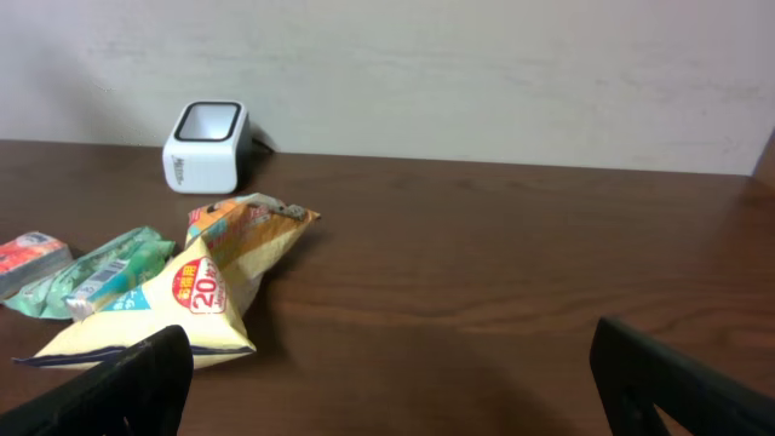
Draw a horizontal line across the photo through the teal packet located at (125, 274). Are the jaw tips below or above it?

Below.

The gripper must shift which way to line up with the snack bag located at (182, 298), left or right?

Left.

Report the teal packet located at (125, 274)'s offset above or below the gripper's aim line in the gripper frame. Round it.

Down 0.09 m.

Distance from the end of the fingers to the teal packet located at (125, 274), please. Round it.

Approximately 0.27 m.

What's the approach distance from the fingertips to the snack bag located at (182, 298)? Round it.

Approximately 0.12 m.

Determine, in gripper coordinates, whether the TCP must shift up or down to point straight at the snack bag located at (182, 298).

Down.

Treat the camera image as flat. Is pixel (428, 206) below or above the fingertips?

Above.

